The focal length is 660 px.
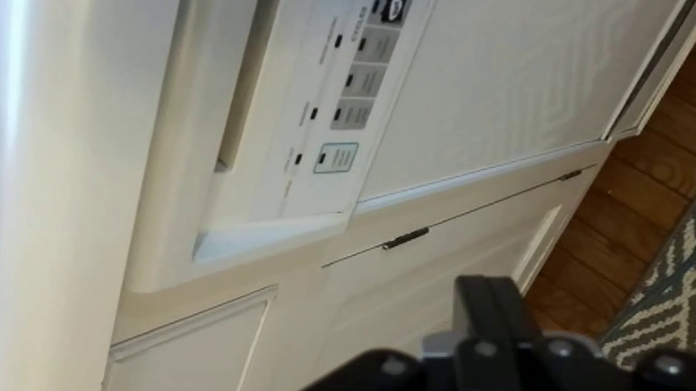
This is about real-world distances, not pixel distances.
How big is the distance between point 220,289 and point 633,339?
79.3 centimetres

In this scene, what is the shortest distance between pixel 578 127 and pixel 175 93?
20.36 inches

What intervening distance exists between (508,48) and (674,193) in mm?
589

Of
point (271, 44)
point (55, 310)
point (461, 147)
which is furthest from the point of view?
point (461, 147)

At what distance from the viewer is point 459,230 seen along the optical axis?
0.610 metres

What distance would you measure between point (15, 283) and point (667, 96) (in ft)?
2.930

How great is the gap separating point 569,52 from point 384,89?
0.828 feet

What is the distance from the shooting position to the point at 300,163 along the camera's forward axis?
337 millimetres

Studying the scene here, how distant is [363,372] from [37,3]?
0.140 meters

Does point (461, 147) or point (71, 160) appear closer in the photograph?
point (71, 160)

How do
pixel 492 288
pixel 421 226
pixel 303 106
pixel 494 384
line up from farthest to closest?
pixel 421 226
pixel 303 106
pixel 492 288
pixel 494 384

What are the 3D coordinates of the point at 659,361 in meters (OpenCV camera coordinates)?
(0.056, 0.030, 0.115)

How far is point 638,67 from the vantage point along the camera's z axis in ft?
2.319

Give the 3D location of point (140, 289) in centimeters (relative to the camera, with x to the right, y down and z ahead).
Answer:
(-9.0, 4.1, 28.7)

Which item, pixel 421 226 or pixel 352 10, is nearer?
pixel 352 10

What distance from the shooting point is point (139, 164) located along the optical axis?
22.2cm

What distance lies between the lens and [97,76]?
197 millimetres

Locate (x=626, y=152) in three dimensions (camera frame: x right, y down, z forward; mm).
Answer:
(402, -62, 943)

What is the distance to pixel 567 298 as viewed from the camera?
1013 millimetres

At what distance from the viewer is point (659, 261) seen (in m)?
0.926

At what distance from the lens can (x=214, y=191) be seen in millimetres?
309

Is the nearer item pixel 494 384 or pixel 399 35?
pixel 494 384

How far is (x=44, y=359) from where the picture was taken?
24.3cm
